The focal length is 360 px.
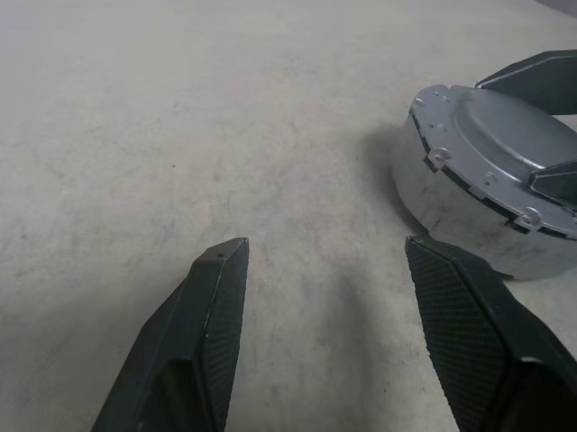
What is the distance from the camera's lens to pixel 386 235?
14.0 cm

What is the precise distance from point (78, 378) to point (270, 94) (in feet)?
0.516

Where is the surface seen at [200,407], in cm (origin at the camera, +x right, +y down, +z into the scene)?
(-1.6, 3.4, 6.2)

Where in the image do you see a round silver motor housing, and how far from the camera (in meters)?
(442, 193), 0.121 meters

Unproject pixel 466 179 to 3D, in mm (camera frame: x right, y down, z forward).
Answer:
(57, -12, 112)

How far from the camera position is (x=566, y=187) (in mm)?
108

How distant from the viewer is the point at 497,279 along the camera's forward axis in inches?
2.77

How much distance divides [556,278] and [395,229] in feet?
0.224

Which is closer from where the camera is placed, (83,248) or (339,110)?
(83,248)

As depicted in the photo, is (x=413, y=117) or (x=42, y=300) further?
(x=413, y=117)

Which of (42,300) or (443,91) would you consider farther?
(443,91)

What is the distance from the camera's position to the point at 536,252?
0.114 metres

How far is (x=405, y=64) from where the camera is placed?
257 mm

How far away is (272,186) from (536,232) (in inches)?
3.65

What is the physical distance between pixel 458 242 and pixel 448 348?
5.9 centimetres

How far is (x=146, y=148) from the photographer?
0.491ft

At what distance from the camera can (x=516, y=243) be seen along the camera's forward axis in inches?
4.45

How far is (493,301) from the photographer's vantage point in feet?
0.214
